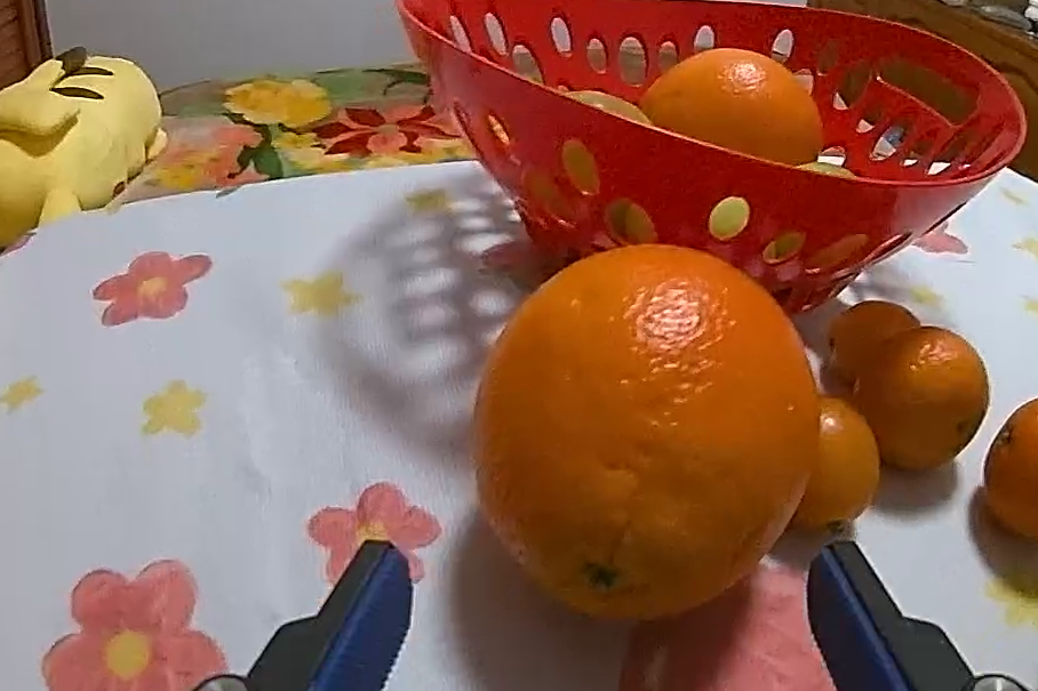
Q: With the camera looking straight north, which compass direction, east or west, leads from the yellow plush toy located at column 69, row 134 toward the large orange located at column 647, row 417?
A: East.
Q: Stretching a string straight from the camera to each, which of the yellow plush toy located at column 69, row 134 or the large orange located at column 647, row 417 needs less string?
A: The large orange.
